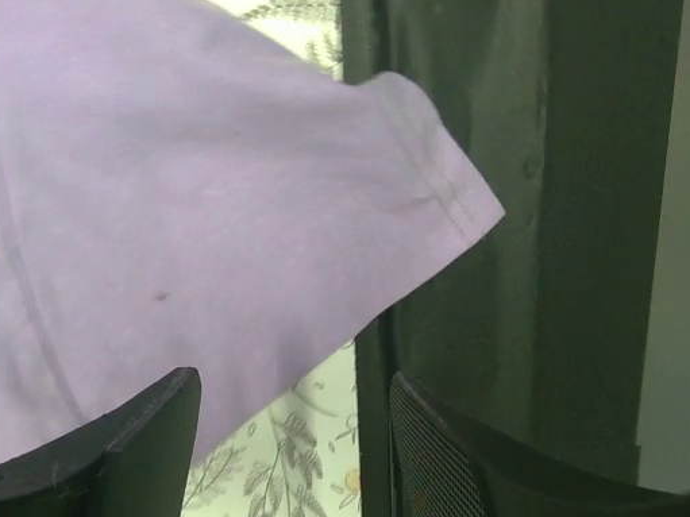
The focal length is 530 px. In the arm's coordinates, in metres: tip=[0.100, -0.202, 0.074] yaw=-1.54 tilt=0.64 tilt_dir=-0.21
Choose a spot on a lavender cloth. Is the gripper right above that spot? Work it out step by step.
Lavender cloth: at (124, 191)
Spot straight below the gripper: (266, 322)
Offset right in the picture ≈ -0.050 m
Offset up in the picture ≈ 0.051 m
Picture right, in the arm's axes = (cos(yaw), sin(yaw)) = (cos(-1.54), sin(-1.54)) = (0.031, -1.000)
Picture up, in the arm's axes = (-sin(yaw), cos(yaw)) = (1.000, 0.031)
Move = offset right * picture right + offset up * picture up = -0.050 * (0.031, -1.000) + 0.051 * (1.000, 0.031) = (0.049, 0.052) m
Target = tip + move = (0.100, -0.202) + (0.049, 0.052) = (0.149, -0.150) m
Length of the move = sqrt(0.049^2 + 0.052^2) = 0.071 m
Lined up (within 0.02 m)? 0.071 >= 0.02, so no
